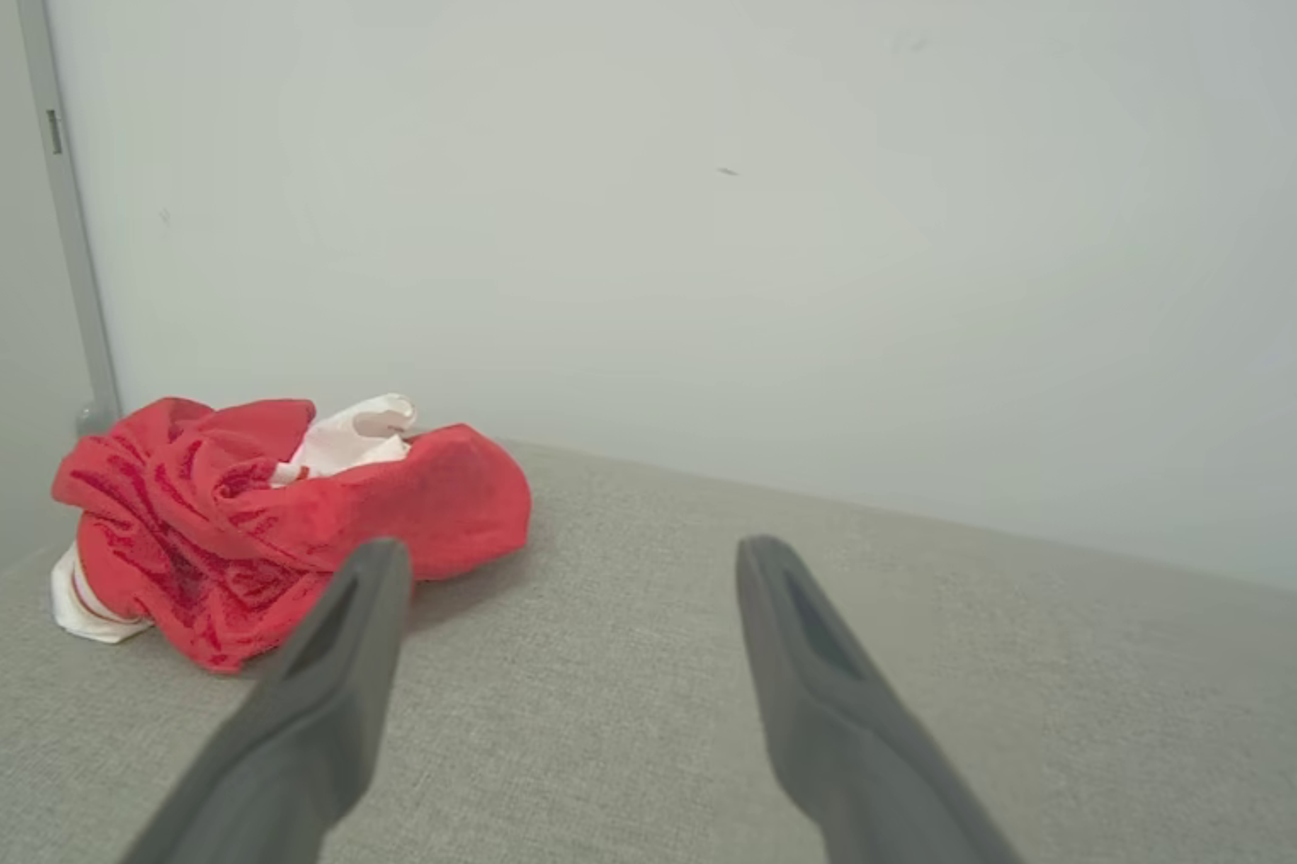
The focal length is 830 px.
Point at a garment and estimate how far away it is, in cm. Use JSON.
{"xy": [232, 499], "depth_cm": 29.6}
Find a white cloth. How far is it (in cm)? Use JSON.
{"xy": [352, 439], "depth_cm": 37.6}
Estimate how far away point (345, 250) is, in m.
0.730
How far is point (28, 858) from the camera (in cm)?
24.5
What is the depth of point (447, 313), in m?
0.728
